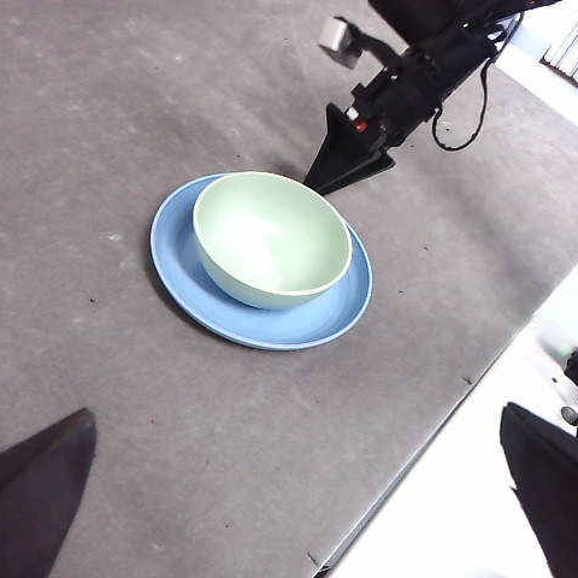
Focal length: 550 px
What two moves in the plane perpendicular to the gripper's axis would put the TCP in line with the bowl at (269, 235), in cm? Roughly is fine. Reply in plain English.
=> The sideways and vertical offset from the gripper's axis to the bowl at (269, 235) is 3 centimetres left and 6 centimetres down.
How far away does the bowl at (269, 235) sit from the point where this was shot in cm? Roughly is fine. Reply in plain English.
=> The image puts the bowl at (269, 235) at a depth of 52 centimetres.
